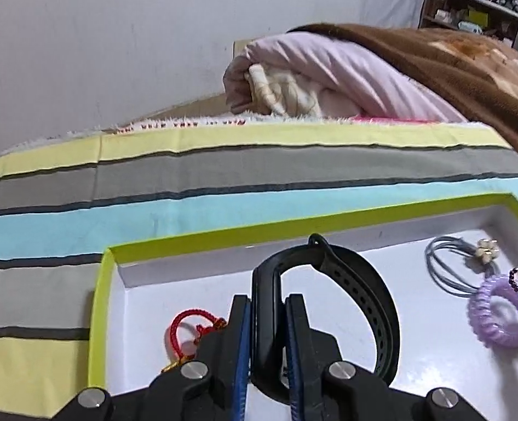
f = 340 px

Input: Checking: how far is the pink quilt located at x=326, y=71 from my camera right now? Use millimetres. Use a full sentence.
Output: The camera's distance to the pink quilt located at x=326, y=71 comes out to 497 millimeters.
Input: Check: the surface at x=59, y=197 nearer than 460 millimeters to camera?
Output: yes
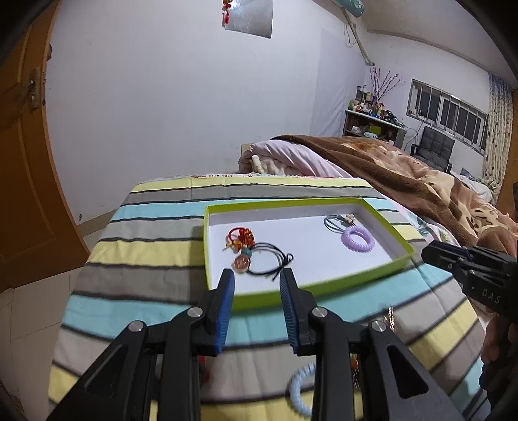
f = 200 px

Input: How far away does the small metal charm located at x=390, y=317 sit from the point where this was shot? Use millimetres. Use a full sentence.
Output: Relative to the camera, the small metal charm located at x=390, y=317 sits at a depth of 171 millimeters.
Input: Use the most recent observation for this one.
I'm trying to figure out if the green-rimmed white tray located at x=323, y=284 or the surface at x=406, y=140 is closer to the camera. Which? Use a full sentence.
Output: The nearer to the camera, of the green-rimmed white tray located at x=323, y=284 and the surface at x=406, y=140, is the green-rimmed white tray located at x=323, y=284.
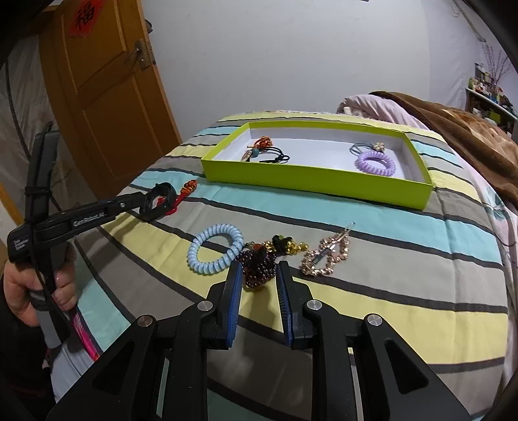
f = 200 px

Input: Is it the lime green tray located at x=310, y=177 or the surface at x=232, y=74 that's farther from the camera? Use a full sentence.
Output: Comparing the surface at x=232, y=74 and the lime green tray located at x=310, y=177, the more distant object is the surface at x=232, y=74.
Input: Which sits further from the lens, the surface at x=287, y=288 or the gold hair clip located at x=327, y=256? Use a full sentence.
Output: When the gold hair clip located at x=327, y=256 and the surface at x=287, y=288 are compared by camera distance, the farther is the gold hair clip located at x=327, y=256.
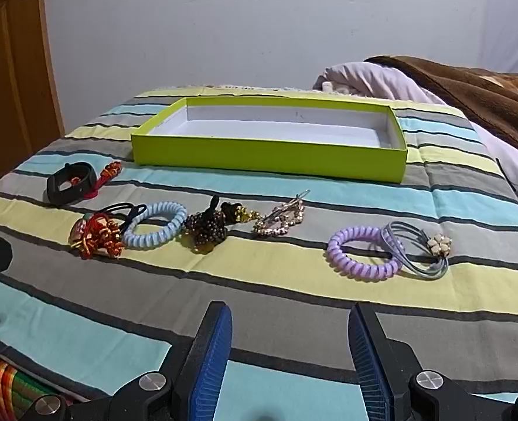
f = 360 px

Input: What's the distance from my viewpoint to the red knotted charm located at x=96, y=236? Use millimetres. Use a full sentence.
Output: The distance between the lens and the red knotted charm located at x=96, y=236 is 251 millimeters.
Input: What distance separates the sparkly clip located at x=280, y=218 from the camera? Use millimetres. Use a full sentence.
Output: Relative to the camera, the sparkly clip located at x=280, y=218 sits at a depth of 275 millimeters.
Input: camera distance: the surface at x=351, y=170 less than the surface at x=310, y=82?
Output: yes
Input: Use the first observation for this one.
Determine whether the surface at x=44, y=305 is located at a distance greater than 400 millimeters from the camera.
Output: no
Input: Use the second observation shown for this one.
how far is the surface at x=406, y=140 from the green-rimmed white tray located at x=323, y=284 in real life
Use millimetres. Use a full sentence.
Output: distance from the green-rimmed white tray located at x=323, y=284 to the surface at x=406, y=140 is roughly 2642 millimeters
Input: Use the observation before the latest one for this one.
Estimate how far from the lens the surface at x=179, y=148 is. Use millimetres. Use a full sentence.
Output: The distance between the lens and the surface at x=179, y=148 is 395 millimeters.
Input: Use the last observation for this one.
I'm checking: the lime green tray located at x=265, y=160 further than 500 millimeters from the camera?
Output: no
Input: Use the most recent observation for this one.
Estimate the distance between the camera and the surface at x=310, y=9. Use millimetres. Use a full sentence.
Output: The depth of the surface at x=310, y=9 is 1326 millimeters.
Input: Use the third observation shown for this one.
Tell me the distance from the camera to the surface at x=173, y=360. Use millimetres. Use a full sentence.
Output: In camera coordinates, the surface at x=173, y=360 has a depth of 47 millimeters.
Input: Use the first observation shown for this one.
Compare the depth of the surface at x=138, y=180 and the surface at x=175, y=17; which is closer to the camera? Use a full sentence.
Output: Depth-wise, of the surface at x=138, y=180 and the surface at x=175, y=17, the nearer is the surface at x=138, y=180.
